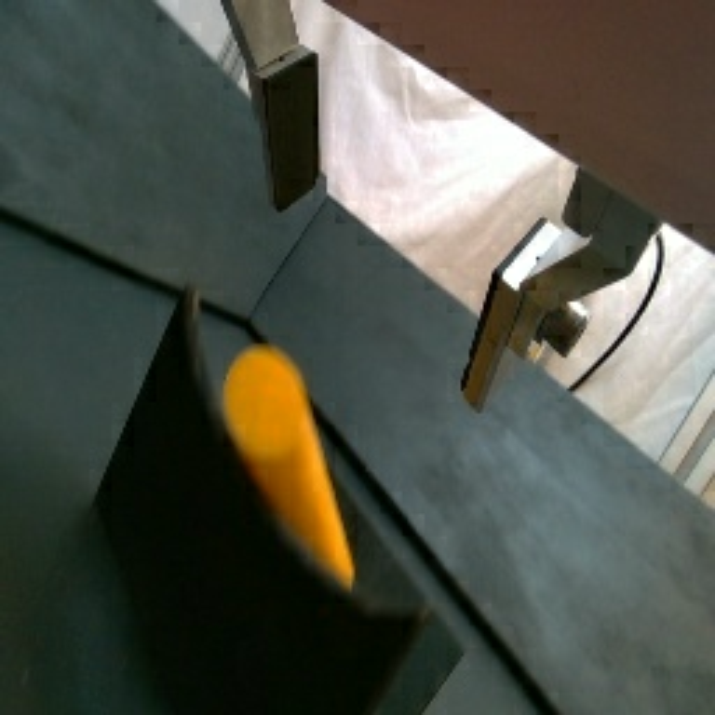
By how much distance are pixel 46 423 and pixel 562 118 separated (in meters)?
0.207

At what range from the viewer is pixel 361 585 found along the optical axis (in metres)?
0.203

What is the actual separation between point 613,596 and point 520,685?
0.087 meters

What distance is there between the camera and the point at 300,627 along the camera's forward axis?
114 millimetres

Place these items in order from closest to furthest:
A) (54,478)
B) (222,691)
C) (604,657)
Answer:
(222,691) < (54,478) < (604,657)

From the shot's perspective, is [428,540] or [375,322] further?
[375,322]

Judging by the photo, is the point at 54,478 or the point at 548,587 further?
the point at 548,587

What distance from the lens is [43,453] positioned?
17.3 cm

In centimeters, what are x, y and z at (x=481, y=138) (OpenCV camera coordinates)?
(18.1, -22.8, 59.4)

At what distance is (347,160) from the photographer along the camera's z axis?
71.2 centimetres

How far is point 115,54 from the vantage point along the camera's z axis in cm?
36.5

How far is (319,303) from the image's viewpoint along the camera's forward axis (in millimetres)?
483

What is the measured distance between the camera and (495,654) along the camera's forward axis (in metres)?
0.292

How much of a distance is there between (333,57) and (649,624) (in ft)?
2.492

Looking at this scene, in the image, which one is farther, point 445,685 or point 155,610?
point 445,685

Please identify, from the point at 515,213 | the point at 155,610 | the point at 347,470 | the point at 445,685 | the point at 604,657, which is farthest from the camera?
the point at 515,213

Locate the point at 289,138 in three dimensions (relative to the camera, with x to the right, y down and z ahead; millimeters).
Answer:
(-20, -55, 144)

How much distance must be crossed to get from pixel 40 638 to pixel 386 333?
14.38 inches

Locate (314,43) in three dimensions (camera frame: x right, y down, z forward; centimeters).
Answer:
(-6.5, -44.4, 81.0)

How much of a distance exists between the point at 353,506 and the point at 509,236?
0.421 metres

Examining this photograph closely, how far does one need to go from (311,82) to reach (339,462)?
26.5 cm

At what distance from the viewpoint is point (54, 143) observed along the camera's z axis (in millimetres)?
318

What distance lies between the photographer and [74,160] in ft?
1.076
